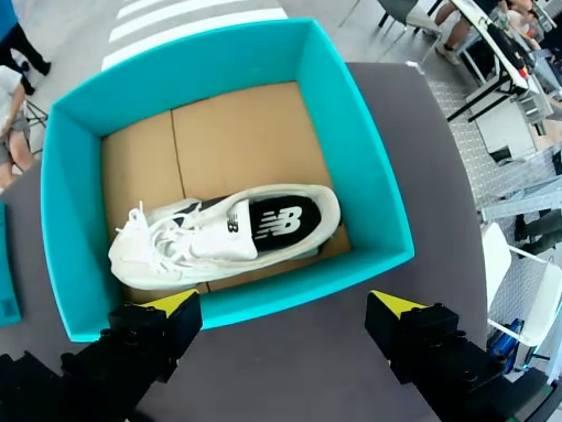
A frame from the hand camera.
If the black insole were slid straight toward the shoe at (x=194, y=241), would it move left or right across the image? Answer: left
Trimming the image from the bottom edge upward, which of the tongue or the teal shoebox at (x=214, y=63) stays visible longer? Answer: the teal shoebox
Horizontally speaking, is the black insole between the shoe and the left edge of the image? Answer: no
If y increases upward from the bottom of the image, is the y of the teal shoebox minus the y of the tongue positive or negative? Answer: positive
